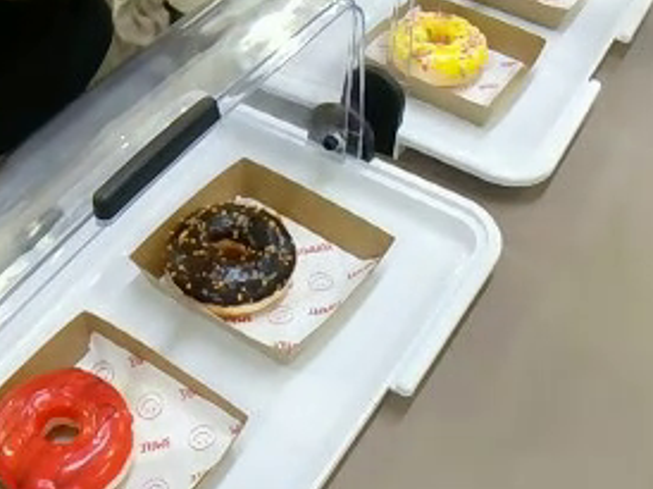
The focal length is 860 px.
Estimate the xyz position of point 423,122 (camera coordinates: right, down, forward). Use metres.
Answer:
(0.081, -0.105, 0.731)

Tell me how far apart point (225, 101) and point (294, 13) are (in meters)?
0.102

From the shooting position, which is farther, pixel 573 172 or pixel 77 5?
pixel 77 5

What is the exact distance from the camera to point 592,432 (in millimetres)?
556

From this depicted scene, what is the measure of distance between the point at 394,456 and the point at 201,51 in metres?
0.278

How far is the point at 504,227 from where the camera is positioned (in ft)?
2.216

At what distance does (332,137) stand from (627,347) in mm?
275

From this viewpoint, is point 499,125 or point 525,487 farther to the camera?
point 499,125

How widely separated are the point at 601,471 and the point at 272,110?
396 millimetres

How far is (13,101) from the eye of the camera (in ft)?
2.974

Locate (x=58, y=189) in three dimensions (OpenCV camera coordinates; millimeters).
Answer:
(-131, -29, 411)

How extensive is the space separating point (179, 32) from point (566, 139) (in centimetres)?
35.4

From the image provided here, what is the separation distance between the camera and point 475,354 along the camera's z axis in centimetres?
59.4

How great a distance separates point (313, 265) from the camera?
628mm

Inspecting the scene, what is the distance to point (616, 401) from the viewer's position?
0.574 meters

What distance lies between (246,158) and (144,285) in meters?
0.127

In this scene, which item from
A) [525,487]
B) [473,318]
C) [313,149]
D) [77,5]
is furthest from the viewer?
[77,5]

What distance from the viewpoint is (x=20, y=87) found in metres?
0.902

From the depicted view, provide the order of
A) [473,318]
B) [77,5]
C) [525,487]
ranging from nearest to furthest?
[525,487], [473,318], [77,5]

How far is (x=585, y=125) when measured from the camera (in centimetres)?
76.9

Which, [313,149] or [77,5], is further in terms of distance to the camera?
[77,5]

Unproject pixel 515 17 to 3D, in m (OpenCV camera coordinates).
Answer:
(0.194, -0.239, 0.868)

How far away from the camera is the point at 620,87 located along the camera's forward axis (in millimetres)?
814
